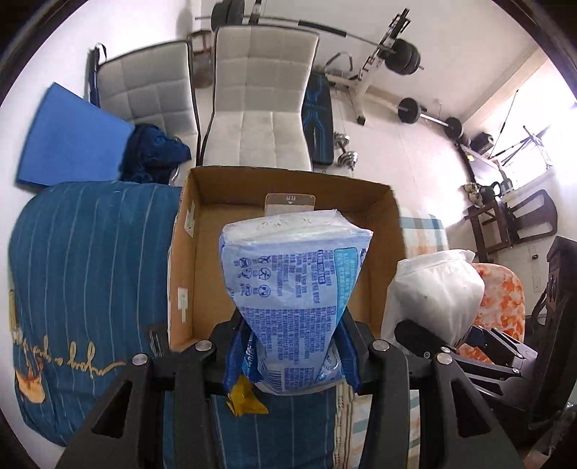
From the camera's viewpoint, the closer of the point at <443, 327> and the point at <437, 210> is the point at <443, 327>.
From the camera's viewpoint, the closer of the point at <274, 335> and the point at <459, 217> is the point at <274, 335>.
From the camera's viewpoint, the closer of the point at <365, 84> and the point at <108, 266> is the point at <108, 266>.
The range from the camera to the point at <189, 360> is 2.6 inches.
